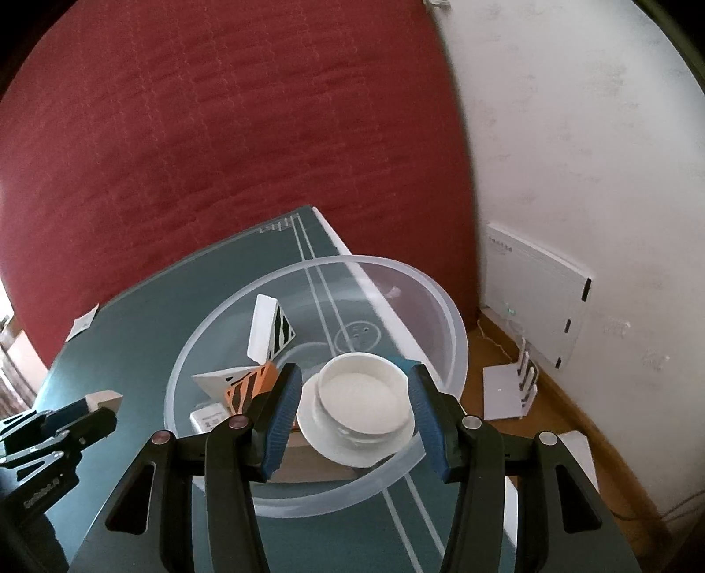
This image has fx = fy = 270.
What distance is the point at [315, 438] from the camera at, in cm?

The depth is 11.8 cm.

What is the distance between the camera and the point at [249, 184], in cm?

Somewhere near 55.9 cm.

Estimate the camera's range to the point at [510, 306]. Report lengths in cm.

79.9 cm.

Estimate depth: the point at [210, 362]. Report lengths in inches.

About 8.4 in from the camera.

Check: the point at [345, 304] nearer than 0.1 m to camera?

No

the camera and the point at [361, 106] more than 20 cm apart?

Yes

